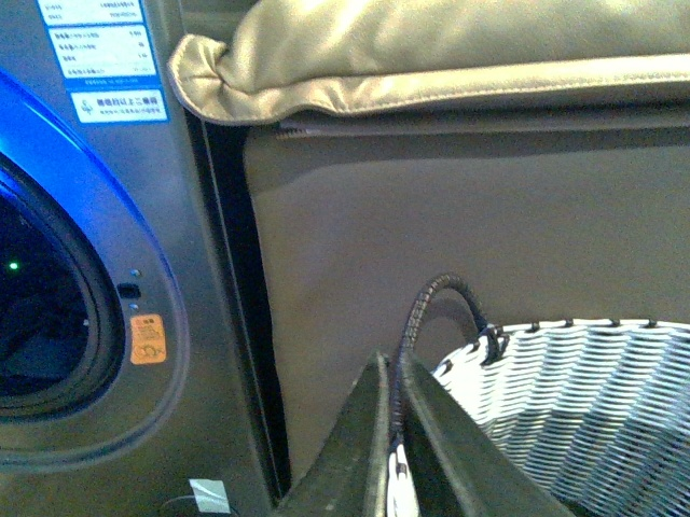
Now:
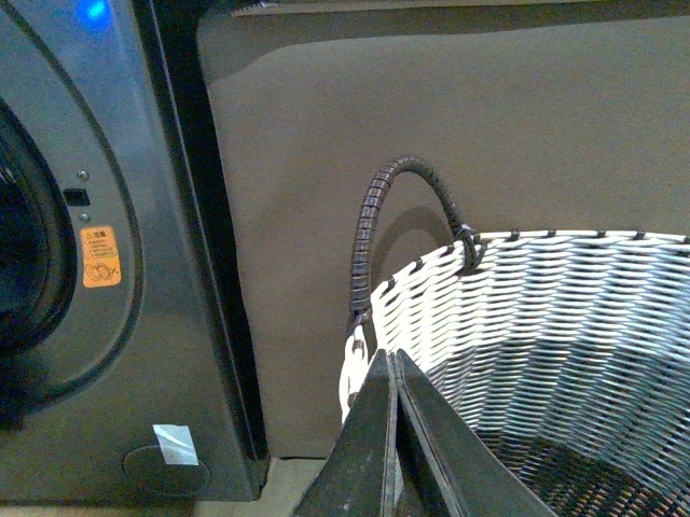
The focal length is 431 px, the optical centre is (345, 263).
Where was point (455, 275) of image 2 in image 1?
[479, 365]
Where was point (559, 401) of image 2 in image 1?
[571, 463]
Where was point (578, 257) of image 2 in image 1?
[593, 343]
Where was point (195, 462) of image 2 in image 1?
[227, 510]
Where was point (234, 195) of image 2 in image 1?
[272, 285]
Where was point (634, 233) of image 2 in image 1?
[647, 321]
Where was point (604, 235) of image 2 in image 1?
[618, 324]
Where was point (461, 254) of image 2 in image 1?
[486, 348]
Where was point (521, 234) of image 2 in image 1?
[540, 325]
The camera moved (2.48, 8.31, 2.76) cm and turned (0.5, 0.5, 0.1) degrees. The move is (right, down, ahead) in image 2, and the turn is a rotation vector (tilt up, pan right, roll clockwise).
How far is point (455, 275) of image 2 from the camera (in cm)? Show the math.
Match in image 1: (479, 365)
Lens distortion: small
Without the rotation = (479, 365) rotated by (-0.5, -0.5, -0.1) degrees = (475, 368)
Shift in y = 368 - 275 = 93 px
Pixels from centre = 368 - 263 = 105 px
Depth = (focal length * move down - pixels from centre * move ahead) / shift = (431 * 8.31 - 105 * 2.76) / 93 = (3581.61 - 289.8) / 93 = 3291.81 / 93 = 35.4 cm
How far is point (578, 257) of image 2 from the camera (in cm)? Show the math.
Match in image 1: (593, 343)
Lens distortion: small
Without the rotation = (593, 343) rotated by (-0.5, -0.5, -0.1) degrees = (589, 346)
Shift in y = 346 - 257 = 89 px
Pixels from centre = 346 - 263 = 83 px
Depth = (focal length * move down - pixels from centre * move ahead) / shift = (431 * 8.31 - 83 * 2.76) / 89 = (3581.61 - 229.08) / 89 = 3352.53 / 89 = 37.7 cm
